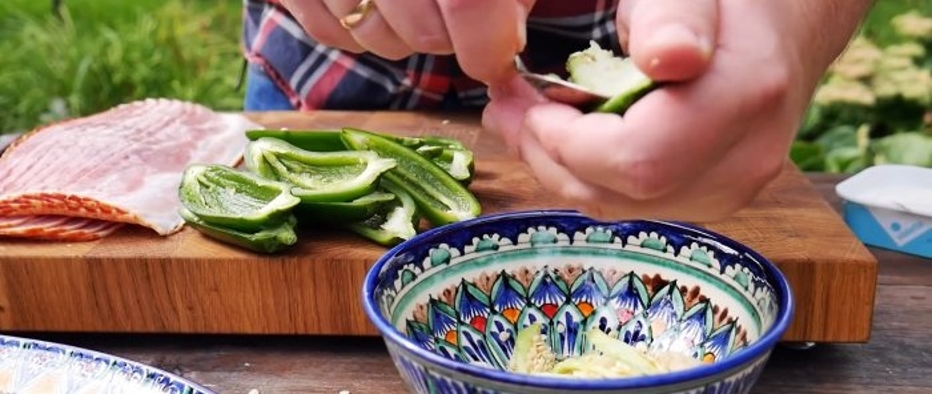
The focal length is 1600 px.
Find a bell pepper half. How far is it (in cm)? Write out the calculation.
Pixel: (317, 169)
Opposite edges: (245, 159), (378, 179)
Size in the image = sqrt((378 - 245)^2 + (179 - 159)^2) = 134 px
Actual size ≈ 6.9 cm
Depth = focal length * actual size / size in the image = 1600 * 6.9 / 134 = 82.4 cm
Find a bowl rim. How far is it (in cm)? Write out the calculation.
Pixel: (558, 381)
Opposite edges: (362, 301), (790, 321)
Size in the image = sqrt((790 - 362)^2 + (321 - 301)^2) = 428 px
Actual size ≈ 16.2 cm
Depth = focal length * actual size / size in the image = 1600 * 16.2 / 428 = 60.6 cm
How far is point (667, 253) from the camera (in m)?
0.694
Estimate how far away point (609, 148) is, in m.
0.576
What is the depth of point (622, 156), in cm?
57.4
